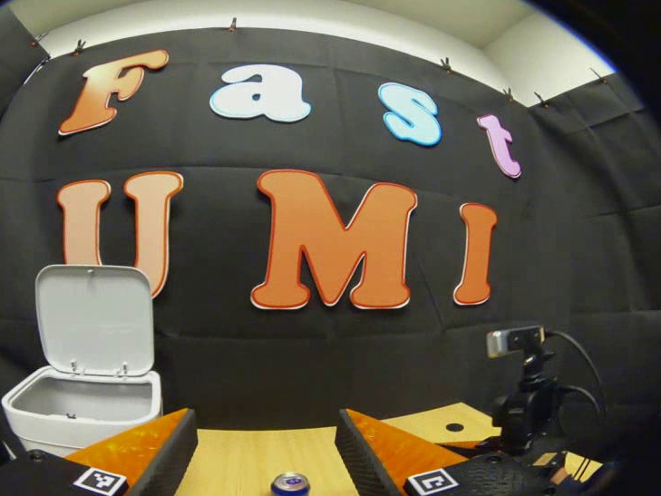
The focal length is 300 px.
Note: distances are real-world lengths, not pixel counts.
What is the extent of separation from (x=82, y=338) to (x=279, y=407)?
483 mm

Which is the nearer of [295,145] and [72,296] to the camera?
[72,296]

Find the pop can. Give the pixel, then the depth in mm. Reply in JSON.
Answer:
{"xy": [289, 495], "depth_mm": 291}

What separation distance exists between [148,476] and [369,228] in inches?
24.48

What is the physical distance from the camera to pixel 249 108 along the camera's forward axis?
0.603 metres

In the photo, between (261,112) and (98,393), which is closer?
(98,393)

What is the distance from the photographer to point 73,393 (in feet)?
0.975

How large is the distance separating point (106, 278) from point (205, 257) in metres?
0.216

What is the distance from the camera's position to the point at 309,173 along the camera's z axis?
2.006 ft

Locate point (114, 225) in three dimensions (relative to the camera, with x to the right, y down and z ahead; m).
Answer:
(-0.467, -0.072, 0.509)

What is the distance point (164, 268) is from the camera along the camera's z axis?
1.708ft

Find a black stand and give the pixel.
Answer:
[521, 392]

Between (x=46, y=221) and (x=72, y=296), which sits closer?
(x=72, y=296)

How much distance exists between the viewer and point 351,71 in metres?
0.690

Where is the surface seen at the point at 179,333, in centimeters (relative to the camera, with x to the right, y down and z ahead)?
(-31.3, 20.3, 52.6)

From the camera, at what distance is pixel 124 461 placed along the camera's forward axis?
0.185 ft

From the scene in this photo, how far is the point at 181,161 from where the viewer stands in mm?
548

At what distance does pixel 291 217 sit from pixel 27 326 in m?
0.712

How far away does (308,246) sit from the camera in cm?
59.8
